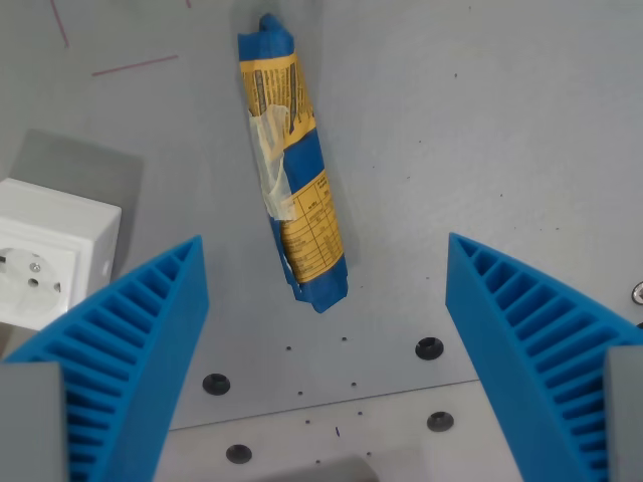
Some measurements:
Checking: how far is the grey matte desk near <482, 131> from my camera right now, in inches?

Approx. 12.9 in.

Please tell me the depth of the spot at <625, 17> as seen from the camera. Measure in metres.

Approx. 0.305 m.

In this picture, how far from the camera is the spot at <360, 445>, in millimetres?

Approx. 422 mm.

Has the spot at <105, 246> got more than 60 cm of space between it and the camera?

No.

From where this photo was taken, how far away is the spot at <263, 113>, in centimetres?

Approx. 28.8 cm.

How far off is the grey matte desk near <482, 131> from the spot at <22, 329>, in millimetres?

Approx. 297 mm.

